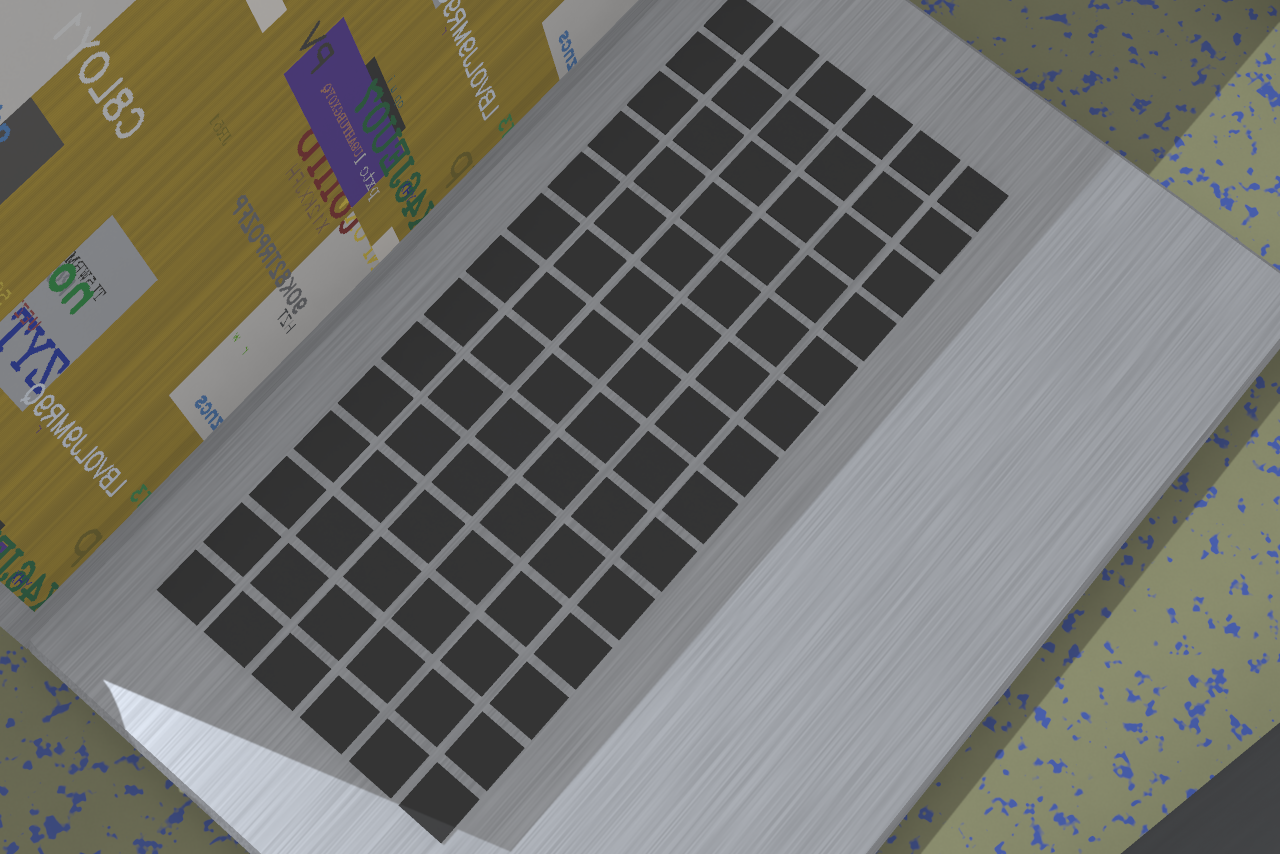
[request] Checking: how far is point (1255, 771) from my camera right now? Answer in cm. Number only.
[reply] 48.3
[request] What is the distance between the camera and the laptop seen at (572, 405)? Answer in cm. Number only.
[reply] 59.2
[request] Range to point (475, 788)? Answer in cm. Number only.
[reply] 55.5
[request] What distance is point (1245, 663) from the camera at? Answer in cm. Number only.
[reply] 58.3
